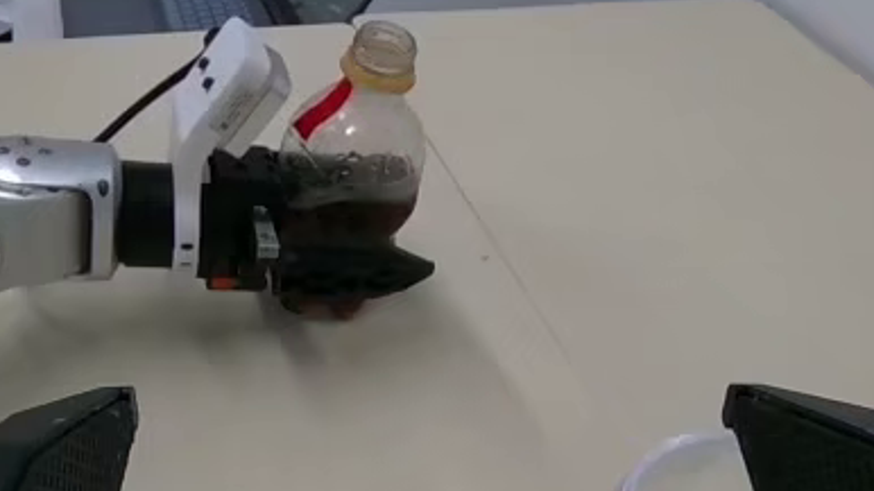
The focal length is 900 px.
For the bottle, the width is 63 millimetres.
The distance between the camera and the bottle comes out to 402 millimetres.
